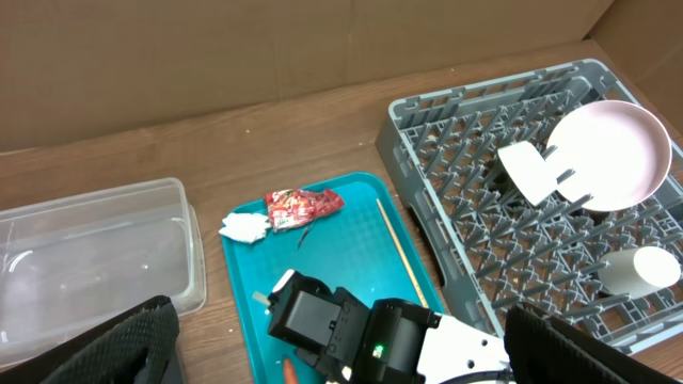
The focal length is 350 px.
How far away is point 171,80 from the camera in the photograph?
619 millimetres

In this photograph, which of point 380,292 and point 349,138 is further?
point 349,138

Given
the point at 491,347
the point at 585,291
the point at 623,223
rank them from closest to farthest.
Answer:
the point at 491,347 < the point at 585,291 < the point at 623,223

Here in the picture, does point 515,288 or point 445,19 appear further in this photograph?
point 445,19

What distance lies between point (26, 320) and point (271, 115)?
0.517m

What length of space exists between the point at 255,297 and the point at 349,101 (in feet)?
1.457

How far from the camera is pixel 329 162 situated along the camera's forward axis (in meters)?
0.676

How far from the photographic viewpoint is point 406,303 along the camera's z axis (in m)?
0.298

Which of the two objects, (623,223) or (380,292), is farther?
(623,223)

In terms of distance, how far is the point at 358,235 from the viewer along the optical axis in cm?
61.0

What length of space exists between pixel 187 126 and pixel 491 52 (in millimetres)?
721

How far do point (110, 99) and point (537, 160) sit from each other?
762mm

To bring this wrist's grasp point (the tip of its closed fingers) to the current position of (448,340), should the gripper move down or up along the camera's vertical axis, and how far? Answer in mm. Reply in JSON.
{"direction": "down", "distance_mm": 80}

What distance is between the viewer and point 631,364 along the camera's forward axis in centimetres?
6.1

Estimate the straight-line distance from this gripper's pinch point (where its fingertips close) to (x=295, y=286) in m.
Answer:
0.245

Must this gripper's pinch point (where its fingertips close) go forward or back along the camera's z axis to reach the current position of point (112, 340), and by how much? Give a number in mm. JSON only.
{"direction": "back", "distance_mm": 25}

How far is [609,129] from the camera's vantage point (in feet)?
1.999

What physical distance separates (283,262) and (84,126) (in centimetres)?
45.8

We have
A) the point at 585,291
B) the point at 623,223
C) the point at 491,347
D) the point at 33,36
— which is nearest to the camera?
the point at 491,347

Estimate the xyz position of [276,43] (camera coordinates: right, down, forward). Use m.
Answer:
(-0.119, -0.270, 0.623)

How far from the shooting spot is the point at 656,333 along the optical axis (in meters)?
0.489

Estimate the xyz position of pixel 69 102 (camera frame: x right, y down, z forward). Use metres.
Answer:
(-0.472, -0.156, 0.592)

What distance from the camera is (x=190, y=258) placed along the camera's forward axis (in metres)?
0.472

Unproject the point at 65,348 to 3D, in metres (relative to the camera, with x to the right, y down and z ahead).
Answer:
(-0.052, 0.029, 0.064)

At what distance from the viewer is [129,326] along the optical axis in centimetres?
7.5

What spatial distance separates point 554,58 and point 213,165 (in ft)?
2.855

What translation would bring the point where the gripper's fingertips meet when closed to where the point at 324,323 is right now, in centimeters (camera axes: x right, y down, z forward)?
(-1.6, 8.7, 22.5)
